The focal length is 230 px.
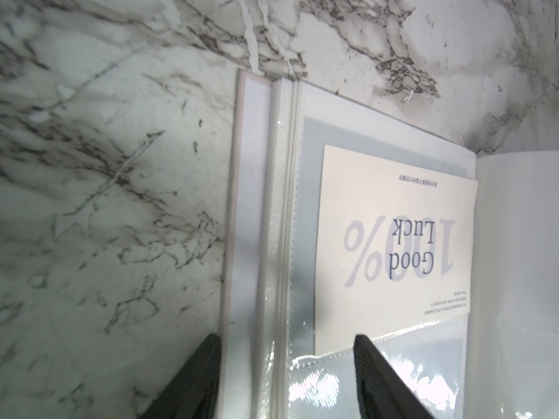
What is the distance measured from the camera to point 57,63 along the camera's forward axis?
0.069 meters

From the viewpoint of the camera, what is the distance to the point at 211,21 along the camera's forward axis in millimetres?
87

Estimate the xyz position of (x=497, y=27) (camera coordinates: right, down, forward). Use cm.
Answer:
(17.0, -13.4, 18.2)

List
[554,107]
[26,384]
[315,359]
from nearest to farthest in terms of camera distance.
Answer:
[26,384]
[315,359]
[554,107]

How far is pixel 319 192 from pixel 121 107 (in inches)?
3.07

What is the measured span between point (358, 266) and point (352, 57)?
98 mm

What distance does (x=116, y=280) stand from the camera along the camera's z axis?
7.5 centimetres

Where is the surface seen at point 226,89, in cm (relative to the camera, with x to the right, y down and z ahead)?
(-2.0, -4.3, 9.0)

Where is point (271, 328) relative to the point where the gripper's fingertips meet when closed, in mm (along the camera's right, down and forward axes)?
(-5, -7, 0)

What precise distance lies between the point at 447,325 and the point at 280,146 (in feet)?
0.504

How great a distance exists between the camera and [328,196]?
10.8 centimetres

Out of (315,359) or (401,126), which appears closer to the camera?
(315,359)

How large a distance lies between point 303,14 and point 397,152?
7.9cm

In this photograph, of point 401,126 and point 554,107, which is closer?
point 401,126

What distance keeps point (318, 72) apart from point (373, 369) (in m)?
0.111

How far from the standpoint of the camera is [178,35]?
82 millimetres

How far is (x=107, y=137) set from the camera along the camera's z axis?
0.245 ft

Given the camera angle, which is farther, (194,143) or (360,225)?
(360,225)

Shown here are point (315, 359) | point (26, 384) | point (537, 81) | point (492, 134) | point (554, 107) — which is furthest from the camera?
point (554, 107)

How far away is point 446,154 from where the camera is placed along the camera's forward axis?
15.3 centimetres

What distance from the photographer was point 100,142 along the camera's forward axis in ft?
0.242

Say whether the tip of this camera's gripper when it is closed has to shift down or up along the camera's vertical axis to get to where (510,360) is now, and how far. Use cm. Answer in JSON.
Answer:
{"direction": "down", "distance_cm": 4.0}

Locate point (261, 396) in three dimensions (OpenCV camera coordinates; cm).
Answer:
(-0.7, 7.0, 9.3)

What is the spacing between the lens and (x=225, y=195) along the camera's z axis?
89 mm

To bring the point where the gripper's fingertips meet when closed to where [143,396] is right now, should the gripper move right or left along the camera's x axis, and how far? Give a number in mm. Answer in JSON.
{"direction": "left", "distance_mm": 46}

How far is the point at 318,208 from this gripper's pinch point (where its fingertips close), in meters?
0.056

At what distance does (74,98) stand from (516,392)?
26.6 cm
